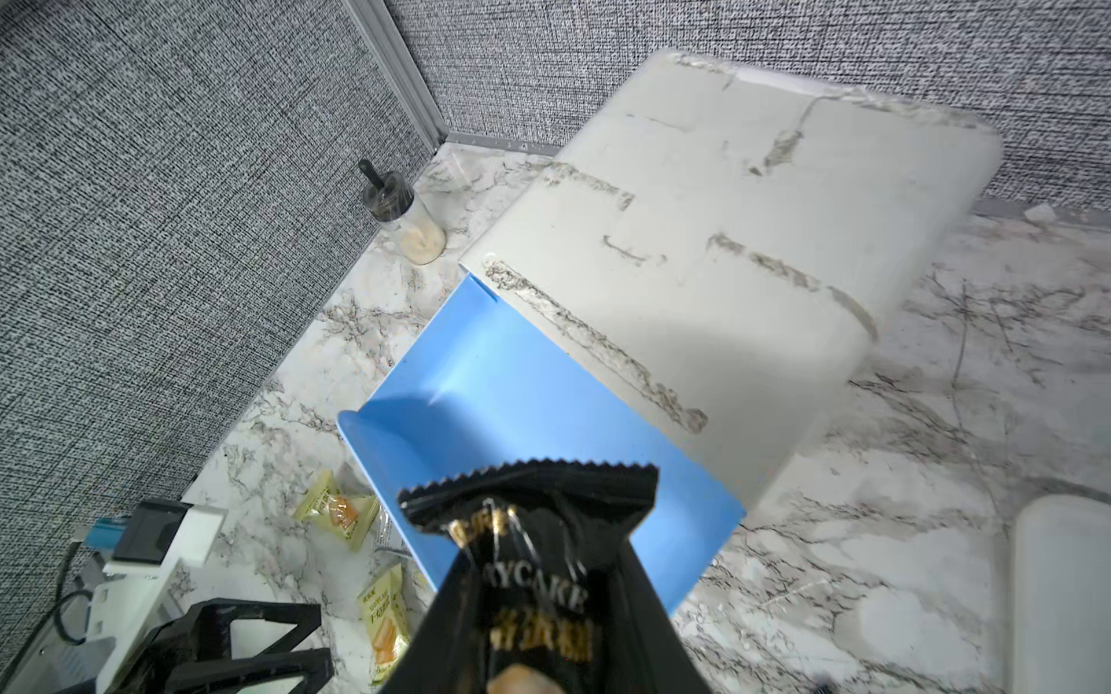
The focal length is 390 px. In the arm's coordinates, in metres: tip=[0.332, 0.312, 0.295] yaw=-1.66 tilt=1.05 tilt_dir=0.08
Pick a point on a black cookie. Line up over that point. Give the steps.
Black cookie: pixel (528, 510)
Going straight down, the gripper lands at: (543, 558)
Error right in the image ~ 0.005 m (measured parallel to the ground, though from here the point appears left of the landing spot)
Error up in the image ~ 0.005 m
Image right, in the arm's axes = (cos(yaw), sin(yaw)) = (cos(-1.66), sin(-1.66)) = (-0.089, -0.996)
Image up, in the arm's axes = (-sin(yaw), cos(yaw)) = (0.996, -0.089)
Move = error right * image right + error up * image up = 0.005 * (-0.089, -0.996) + 0.005 * (0.996, -0.089) = (0.005, -0.005) m
Target = tip + move = (0.332, 0.312) + (0.005, -0.005) = (0.337, 0.307) m
Length of the move = sqrt(0.005**2 + (-0.005)**2) = 0.007 m
Lined up already (within 0.02 m)? 0.007 < 0.02, so yes
